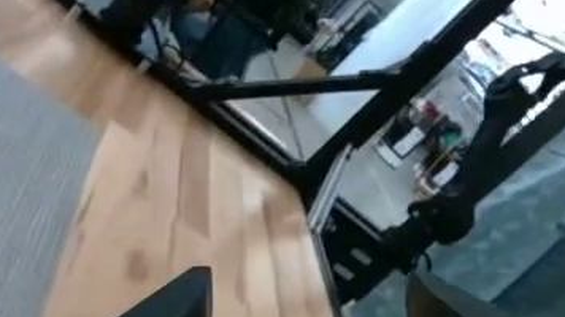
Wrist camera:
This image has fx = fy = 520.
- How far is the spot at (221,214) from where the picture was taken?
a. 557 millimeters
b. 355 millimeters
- a.
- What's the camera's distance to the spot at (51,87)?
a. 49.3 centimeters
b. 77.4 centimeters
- a.
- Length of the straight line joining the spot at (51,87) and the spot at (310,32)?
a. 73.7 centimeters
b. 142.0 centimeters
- b.
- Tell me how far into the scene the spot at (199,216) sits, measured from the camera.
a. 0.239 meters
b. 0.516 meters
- b.
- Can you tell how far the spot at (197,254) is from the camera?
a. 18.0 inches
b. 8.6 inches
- a.
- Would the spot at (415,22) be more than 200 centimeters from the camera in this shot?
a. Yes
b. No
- a.
